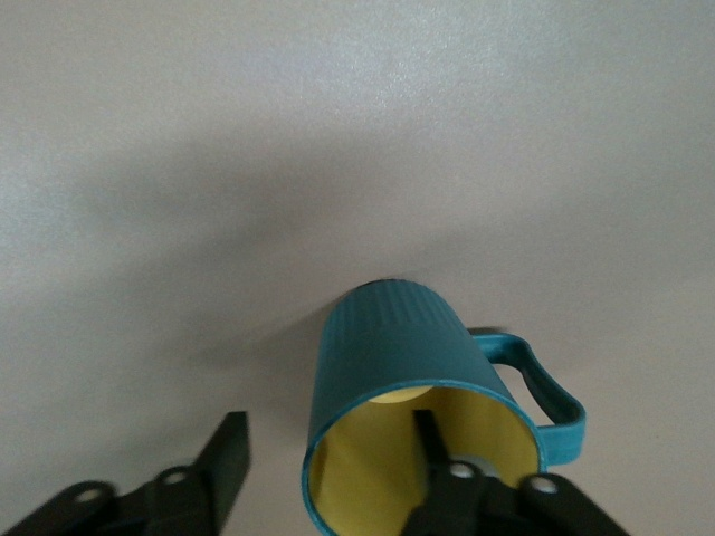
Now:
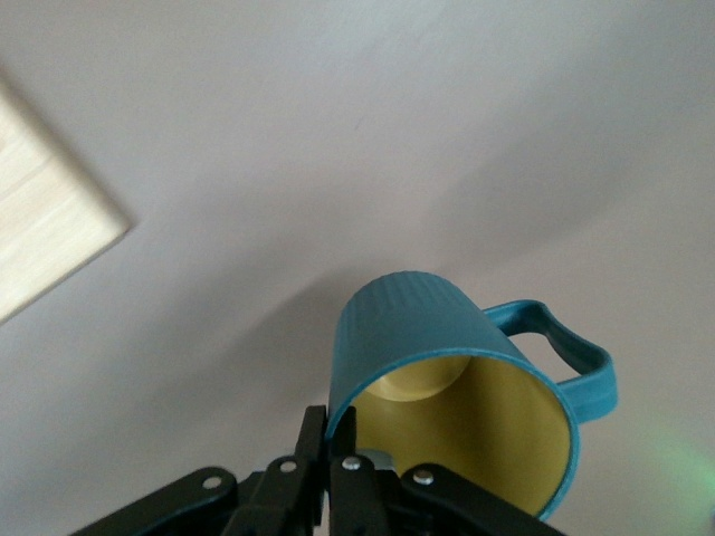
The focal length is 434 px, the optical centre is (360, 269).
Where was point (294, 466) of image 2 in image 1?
on the gripper
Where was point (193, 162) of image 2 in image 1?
out of view
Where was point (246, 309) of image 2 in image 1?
out of view
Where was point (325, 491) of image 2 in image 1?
on the gripper
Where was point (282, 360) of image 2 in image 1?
out of view
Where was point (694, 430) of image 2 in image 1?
out of view
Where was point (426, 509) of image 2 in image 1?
on the gripper
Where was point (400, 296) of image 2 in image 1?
moved
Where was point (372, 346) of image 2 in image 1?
moved
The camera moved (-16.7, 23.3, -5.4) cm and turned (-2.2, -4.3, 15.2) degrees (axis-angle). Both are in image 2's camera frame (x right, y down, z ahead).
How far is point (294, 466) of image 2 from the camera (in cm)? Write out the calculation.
Match in image 1: it moves with the camera, so can't triangulate
Depth ≈ 11.6 cm
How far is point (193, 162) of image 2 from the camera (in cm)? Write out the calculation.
Match in image 1: out of view, so can't triangulate
Depth ≈ 30.2 cm
